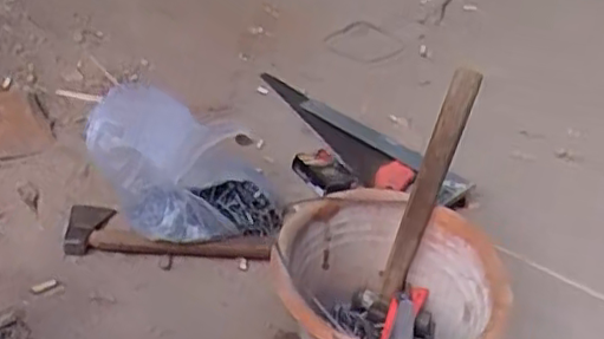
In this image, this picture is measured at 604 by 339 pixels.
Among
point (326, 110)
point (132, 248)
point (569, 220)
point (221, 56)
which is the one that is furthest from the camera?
point (221, 56)

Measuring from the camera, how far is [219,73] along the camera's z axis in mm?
1384

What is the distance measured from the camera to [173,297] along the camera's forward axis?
946 millimetres

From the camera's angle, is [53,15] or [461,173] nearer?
[461,173]

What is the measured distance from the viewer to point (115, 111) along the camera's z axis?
99.7 centimetres

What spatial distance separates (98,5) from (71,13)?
0.326 feet

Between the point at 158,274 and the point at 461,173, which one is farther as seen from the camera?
the point at 461,173

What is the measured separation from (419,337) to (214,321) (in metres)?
0.251

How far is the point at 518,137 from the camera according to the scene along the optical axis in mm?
1278

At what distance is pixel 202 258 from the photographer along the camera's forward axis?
3.236ft

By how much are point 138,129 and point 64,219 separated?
6.54 inches

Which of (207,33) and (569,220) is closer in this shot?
(569,220)

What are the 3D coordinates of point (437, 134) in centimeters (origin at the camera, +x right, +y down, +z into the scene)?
(14.1, -3.7, 77.2)

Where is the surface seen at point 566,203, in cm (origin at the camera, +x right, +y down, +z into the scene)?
(40.0, 5.2, 112.7)

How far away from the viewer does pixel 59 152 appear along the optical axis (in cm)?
112.8

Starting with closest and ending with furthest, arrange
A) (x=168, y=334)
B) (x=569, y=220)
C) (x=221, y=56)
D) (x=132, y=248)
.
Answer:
(x=168, y=334), (x=132, y=248), (x=569, y=220), (x=221, y=56)

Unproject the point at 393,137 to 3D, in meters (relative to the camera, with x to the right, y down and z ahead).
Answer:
(0.148, -0.052, 1.208)

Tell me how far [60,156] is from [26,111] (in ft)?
0.422

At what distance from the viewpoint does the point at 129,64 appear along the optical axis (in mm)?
1346

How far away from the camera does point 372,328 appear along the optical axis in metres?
0.926

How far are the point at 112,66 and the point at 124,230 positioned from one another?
431mm

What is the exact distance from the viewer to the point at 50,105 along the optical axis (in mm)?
1199

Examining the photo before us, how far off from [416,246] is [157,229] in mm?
345
